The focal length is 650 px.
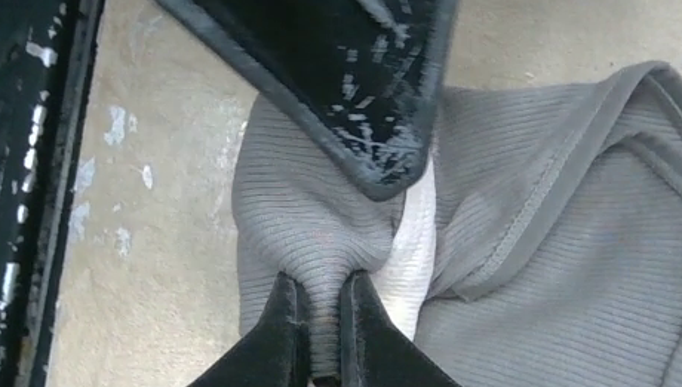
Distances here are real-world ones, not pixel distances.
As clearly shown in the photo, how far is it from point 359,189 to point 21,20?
0.475 feet

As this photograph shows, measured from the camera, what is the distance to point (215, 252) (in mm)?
188

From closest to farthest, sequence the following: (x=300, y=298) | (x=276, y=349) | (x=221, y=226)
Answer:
(x=276, y=349), (x=300, y=298), (x=221, y=226)

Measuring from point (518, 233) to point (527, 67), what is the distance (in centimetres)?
5.7

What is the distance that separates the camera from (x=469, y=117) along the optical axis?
0.175 metres

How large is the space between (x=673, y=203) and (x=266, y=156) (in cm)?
10.3

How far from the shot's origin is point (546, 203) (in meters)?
0.158

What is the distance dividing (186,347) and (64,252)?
0.049 m

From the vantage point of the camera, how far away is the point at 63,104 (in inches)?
8.04

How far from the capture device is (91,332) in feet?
0.612

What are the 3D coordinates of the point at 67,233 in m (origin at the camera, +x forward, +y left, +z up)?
(0.195, 0.084, -0.012)

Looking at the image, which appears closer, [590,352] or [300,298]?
[300,298]

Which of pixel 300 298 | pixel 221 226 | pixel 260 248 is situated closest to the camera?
pixel 300 298

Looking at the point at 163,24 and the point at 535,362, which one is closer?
the point at 535,362

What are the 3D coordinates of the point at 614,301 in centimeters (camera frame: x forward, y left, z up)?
(15.9, -6.8, -2.7)

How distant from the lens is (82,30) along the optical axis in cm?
21.1

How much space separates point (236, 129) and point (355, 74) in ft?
0.299

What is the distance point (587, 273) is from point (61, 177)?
156mm

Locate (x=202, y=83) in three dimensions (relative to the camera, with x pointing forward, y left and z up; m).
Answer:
(0.202, 0.043, 0.034)

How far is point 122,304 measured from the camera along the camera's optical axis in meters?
0.187

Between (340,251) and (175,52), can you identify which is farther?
(175,52)

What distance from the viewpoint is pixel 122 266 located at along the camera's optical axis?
19.0cm

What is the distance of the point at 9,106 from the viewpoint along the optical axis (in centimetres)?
20.4
